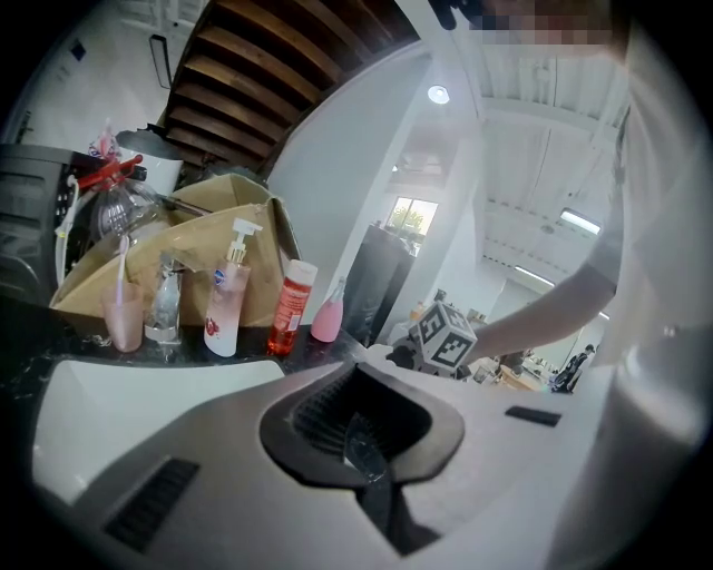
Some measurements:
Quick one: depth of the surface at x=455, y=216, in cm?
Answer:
130.3
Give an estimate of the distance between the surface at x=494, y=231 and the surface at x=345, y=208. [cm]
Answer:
426.9
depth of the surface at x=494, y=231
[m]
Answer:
3.285
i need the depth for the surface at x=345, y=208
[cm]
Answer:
85.5
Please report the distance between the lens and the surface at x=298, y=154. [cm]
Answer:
148.1
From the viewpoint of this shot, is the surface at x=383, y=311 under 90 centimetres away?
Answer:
No.
